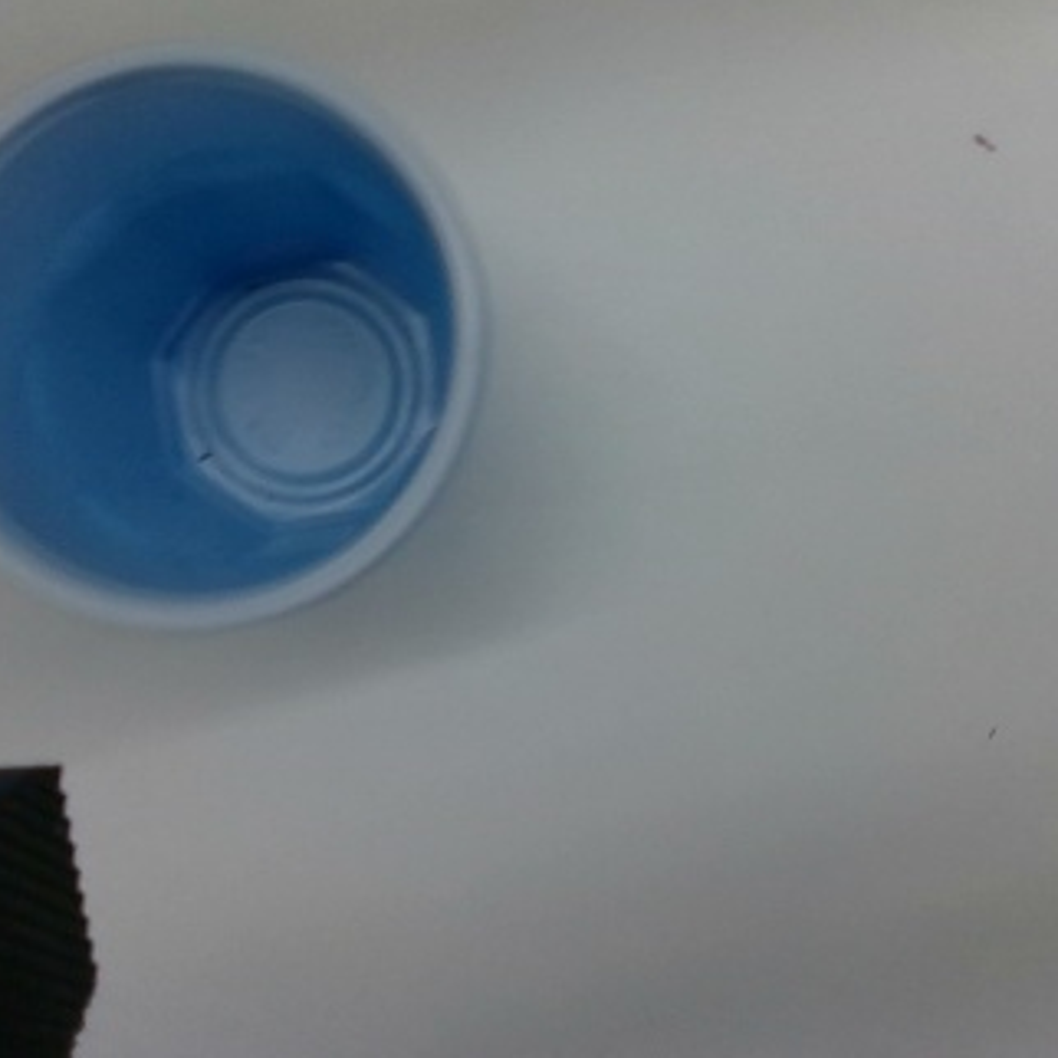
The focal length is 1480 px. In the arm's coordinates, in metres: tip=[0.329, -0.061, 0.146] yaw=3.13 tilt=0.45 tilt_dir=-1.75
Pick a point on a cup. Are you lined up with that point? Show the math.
Cup: pixel (195, 300)
Going straight down, the gripper lands at: (614, 728)
Offset right in the image ~ -0.072 m
Offset up in the image ~ 0.073 m
Image right, in the arm's axes = (cos(yaw), sin(yaw)) = (cos(3.13), sin(3.13)) = (-1.000, 0.012)
Image up, in the arm's axes = (-sin(yaw), cos(yaw)) = (-0.012, -1.000)
Move = offset right * image right + offset up * image up = -0.072 * (-1.000, 0.012) + 0.073 * (-0.012, -1.000) = (0.071, -0.074) m
New position = tip + move = (0.329, -0.061) + (0.071, -0.074) = (0.400, -0.135) m
Length of the move = sqrt(0.071**2 + (-0.074)**2) = 0.103 m
Lined up (within 0.02 m)? 0.103 >= 0.02, so no
